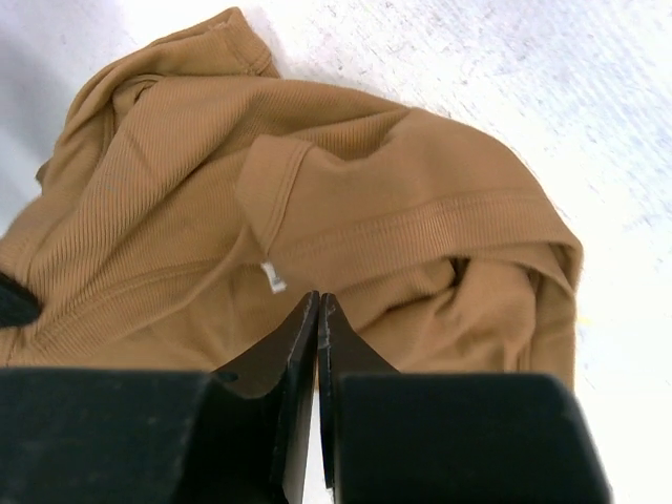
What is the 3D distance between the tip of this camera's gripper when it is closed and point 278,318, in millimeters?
49

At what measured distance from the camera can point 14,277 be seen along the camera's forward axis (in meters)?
0.167

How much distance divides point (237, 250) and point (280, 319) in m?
0.038

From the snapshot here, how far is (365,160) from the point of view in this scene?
166mm

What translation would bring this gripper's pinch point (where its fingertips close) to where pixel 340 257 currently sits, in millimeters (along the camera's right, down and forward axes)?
(8, -17, 20)

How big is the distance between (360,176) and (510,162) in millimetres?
71

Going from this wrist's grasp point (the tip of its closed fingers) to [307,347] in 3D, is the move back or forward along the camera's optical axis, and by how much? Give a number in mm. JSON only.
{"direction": "back", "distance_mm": 53}

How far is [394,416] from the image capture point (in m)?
0.031

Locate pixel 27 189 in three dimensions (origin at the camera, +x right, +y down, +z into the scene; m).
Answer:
(-0.193, -0.043, 0.255)

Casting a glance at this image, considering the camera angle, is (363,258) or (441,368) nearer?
(363,258)

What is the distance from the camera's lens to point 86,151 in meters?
0.188

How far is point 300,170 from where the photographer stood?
6.51 inches

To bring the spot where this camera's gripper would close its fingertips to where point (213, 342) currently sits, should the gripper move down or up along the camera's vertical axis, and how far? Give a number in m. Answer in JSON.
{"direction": "down", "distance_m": 0.027}

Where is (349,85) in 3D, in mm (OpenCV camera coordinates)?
(6, -85, 202)

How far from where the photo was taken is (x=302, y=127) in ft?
0.623

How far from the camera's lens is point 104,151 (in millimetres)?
192

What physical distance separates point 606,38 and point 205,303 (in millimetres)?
218

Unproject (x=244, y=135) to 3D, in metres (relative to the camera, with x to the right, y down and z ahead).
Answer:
(-0.042, -0.056, 0.188)

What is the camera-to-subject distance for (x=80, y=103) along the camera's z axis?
0.188m

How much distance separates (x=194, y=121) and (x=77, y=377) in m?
0.165

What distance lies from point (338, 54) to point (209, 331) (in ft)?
0.498

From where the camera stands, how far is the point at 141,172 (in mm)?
172

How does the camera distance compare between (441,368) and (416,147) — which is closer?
(416,147)

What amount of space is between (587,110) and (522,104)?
2.8 centimetres

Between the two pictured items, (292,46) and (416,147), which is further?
(292,46)
